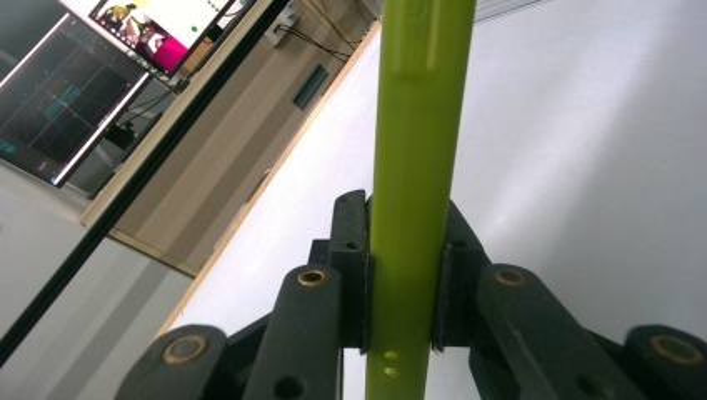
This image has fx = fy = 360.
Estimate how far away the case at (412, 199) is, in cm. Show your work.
Physical size ≈ 1.5 cm
Opposite edges: (372, 196), (447, 202)
Apparent size = √((447 - 372)² + (202 - 196)²) = 75 px
Distance = focal length · physical size / apparent size = 360 · 1.5 / 75 = 7.2 cm
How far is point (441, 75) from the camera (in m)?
0.066
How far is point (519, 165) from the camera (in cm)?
18.8
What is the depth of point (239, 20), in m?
1.511
